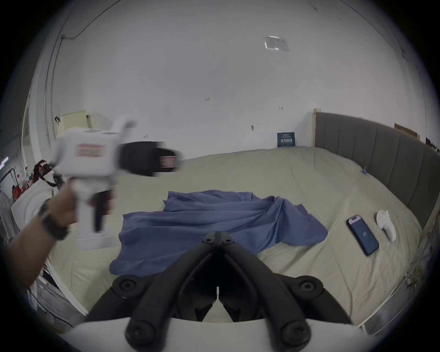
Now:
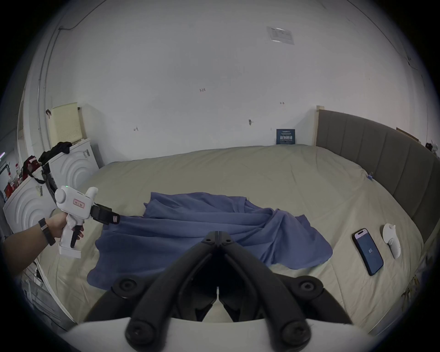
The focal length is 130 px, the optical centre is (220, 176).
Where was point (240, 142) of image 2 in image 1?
[244, 147]
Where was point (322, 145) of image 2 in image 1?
[320, 145]
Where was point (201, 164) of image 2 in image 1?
[210, 167]
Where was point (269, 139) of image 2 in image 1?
[270, 142]
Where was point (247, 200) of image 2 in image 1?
[253, 194]
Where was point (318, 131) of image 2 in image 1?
[316, 132]
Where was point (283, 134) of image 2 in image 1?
[284, 138]
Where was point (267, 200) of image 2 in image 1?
[270, 192]
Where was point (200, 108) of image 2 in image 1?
[206, 116]
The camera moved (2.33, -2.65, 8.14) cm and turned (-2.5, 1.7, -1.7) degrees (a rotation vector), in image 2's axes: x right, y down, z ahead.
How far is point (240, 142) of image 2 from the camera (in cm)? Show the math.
In image 1: (244, 147)
Lens distortion: small
Without the rotation = (244, 147) rotated by (2.5, -1.7, 1.7) degrees = (241, 142)
Disparity in x = 241 - 240 = 1 px, too small to triangulate
Estimated depth ≈ 102.2 cm
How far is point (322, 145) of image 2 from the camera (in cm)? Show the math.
In image 1: (320, 145)
Lens distortion: too large to triangulate
Estimated depth ≈ 79.3 cm
